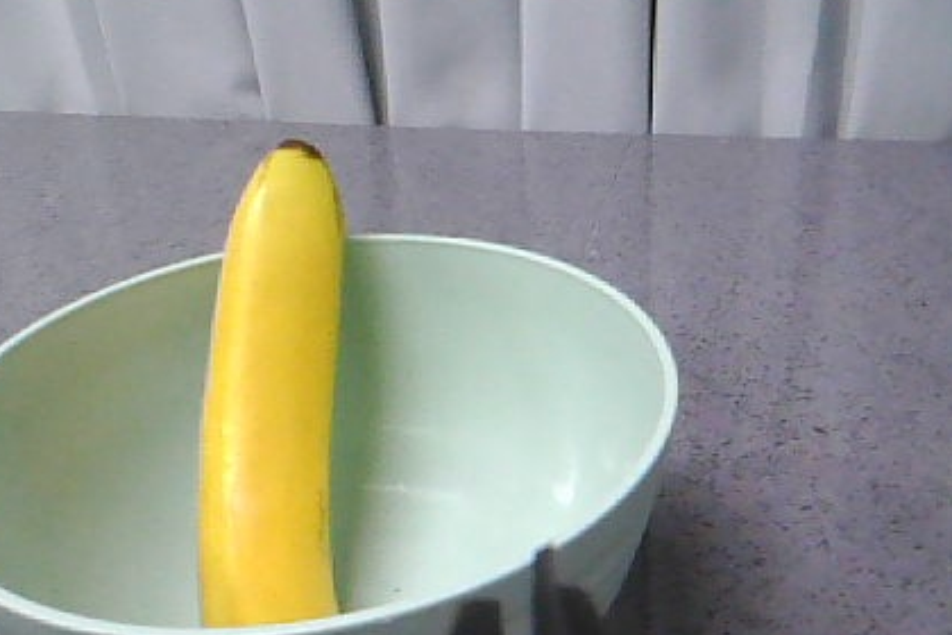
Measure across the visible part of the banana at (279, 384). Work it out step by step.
True size: about 4.0 cm
Endpoints: (207, 383), (336, 385)
Apparent size = sqrt((336 - 207)^2 + (385 - 383)^2) = 129 px
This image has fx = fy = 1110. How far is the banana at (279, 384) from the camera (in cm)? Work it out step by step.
Distance from the camera = focal length * true size / apparent size = 1110 * 4.0 / 129 = 34.4 cm
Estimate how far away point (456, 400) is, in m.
0.392
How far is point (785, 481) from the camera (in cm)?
41.7
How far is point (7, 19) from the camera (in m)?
0.833
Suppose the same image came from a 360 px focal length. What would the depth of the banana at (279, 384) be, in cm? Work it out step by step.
Distance from the camera = focal length * true size / apparent size = 360 * 4.0 / 129 = 11.2 cm
